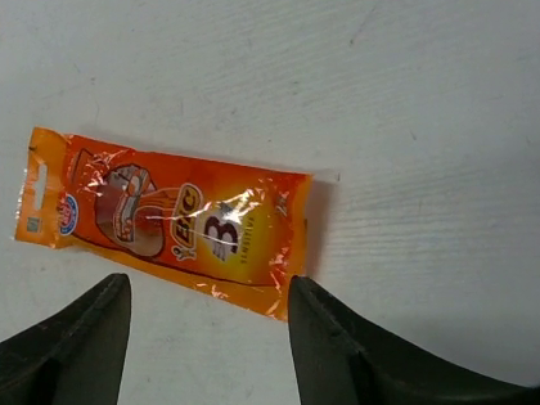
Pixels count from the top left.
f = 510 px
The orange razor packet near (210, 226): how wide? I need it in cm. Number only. 6.5
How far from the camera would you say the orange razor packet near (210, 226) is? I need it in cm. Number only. 25.4
